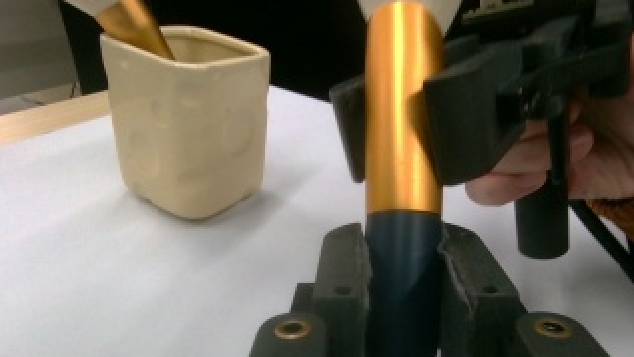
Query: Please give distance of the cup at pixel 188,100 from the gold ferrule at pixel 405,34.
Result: 194mm
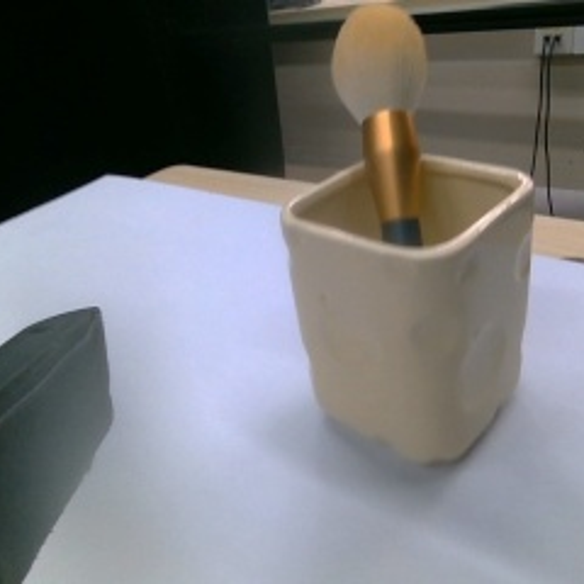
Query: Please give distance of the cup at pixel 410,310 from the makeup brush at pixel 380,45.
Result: 113mm
